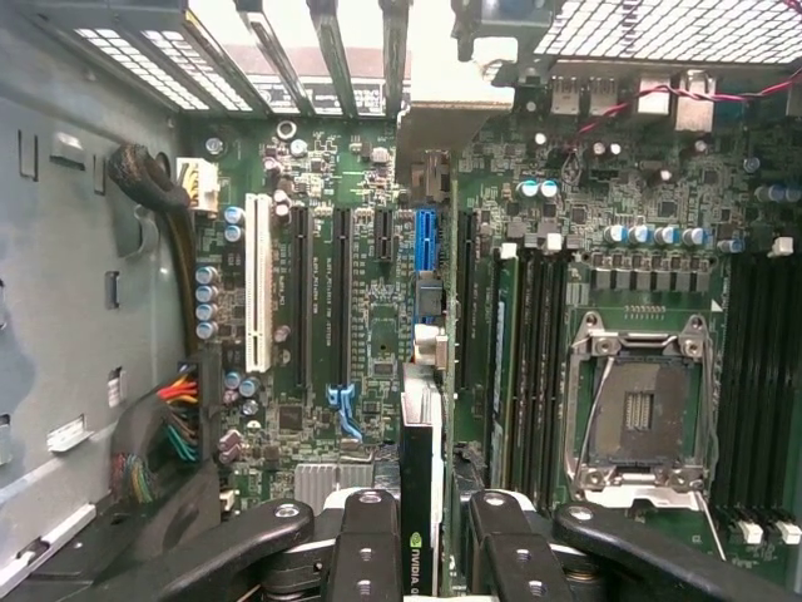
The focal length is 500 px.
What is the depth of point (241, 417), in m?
0.26
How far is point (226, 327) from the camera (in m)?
0.25
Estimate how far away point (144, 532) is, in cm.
17.0
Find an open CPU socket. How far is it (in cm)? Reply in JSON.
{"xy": [640, 419], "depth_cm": 25.9}
